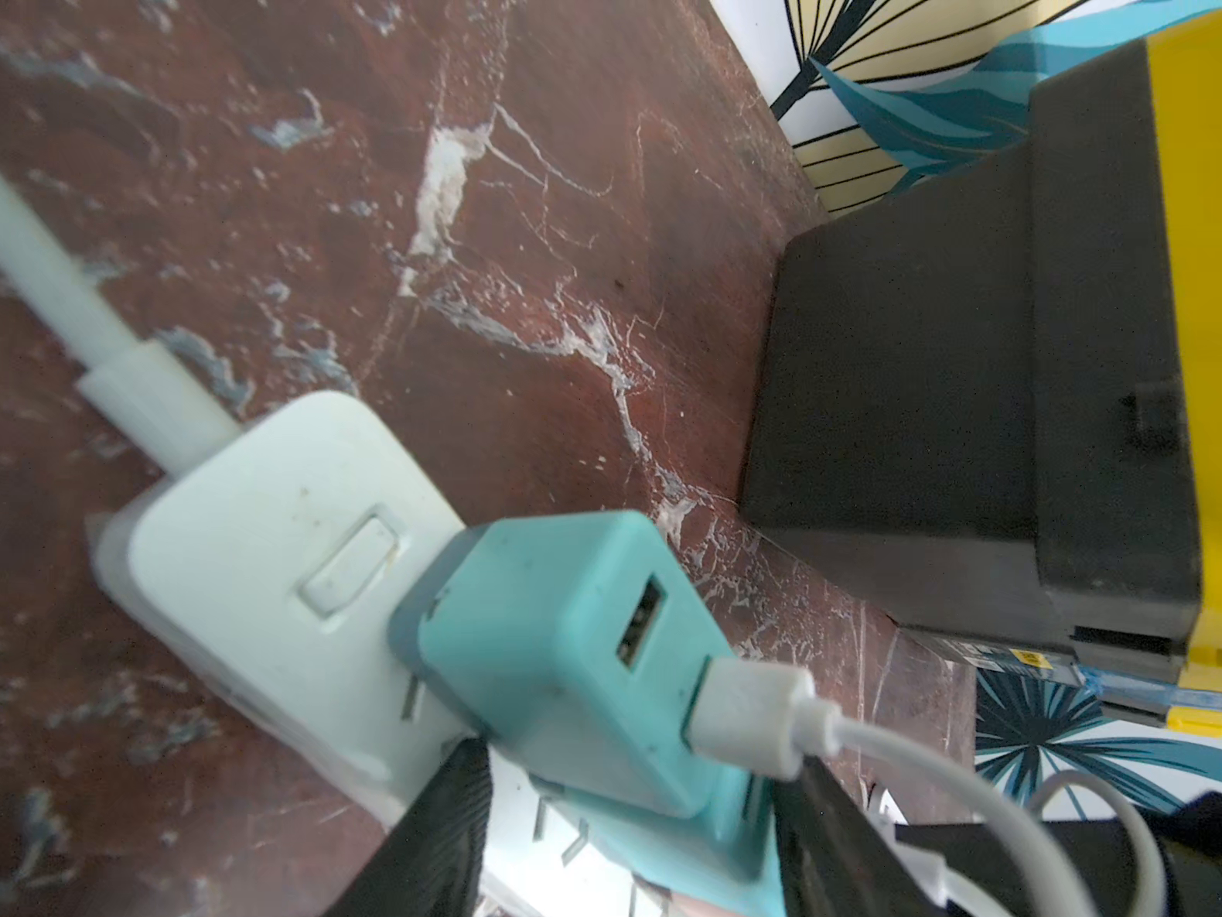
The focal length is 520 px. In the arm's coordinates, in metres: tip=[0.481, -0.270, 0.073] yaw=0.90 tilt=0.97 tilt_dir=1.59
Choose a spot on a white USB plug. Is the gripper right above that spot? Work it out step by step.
White USB plug: at (749, 711)
Where the gripper would land: (626, 756)
Error right in the image ~ -0.007 m, ignoring height (the point only appears right of the landing spot because of the viewpoint)
Error up in the image ~ 0.016 m
Image right, in the arm's axes = (cos(yaw), sin(yaw)) = (cos(0.90), sin(0.90)) = (0.622, 0.783)
Image up, in the arm's axes = (-sin(yaw), cos(yaw)) = (-0.783, 0.622)
Move = error right * image right + error up * image up = -0.007 * (0.622, 0.783) + 0.016 * (-0.783, 0.622) = (-0.017, 0.004) m
Target = tip + move = (0.481, -0.270) + (-0.017, 0.004) = (0.464, -0.266) m
Length of the move = sqrt((-0.017)**2 + 0.004**2) = 0.017 m
Lined up (within 0.02 m)? 0.017 < 0.02, so yes
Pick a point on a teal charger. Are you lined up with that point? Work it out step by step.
Teal charger: at (551, 643)
Where the gripper would land: (626, 756)
Error right in the image ~ -0.031 m
Error up in the image ~ 0.026 m
Image right, in the arm's axes = (cos(yaw), sin(yaw)) = (cos(0.90), sin(0.90)) = (0.622, 0.783)
Image up, in the arm's axes = (-sin(yaw), cos(yaw)) = (-0.783, 0.622)
Move = error right * image right + error up * image up = -0.031 * (0.622, 0.783) + 0.026 * (-0.783, 0.622) = (-0.040, -0.008) m
Target = tip + move = (0.481, -0.270) + (-0.040, -0.008) = (0.441, -0.278) m
Length of the move = sqrt((-0.040)**2 + (-0.008)**2) = 0.041 m
Lined up (within 0.02 m)? 0.041 >= 0.02, so no
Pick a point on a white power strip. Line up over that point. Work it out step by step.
White power strip: at (262, 514)
Where the gripper would land: (626, 756)
Error right in the image ~ -0.054 m
Error up in the image ~ 0.042 m
Image right, in the arm's axes = (cos(yaw), sin(yaw)) = (cos(0.90), sin(0.90)) = (0.622, 0.783)
Image up, in the arm's axes = (-sin(yaw), cos(yaw)) = (-0.783, 0.622)
Move = error right * image right + error up * image up = -0.054 * (0.622, 0.783) + 0.042 * (-0.783, 0.622) = (-0.066, -0.016) m
Target = tip + move = (0.481, -0.270) + (-0.066, -0.016) = (0.415, -0.286) m
Length of the move = sqrt((-0.066)**2 + (-0.016)**2) = 0.068 m
Lined up to begin with (within 0.02 m)? 0.068 >= 0.02, so no
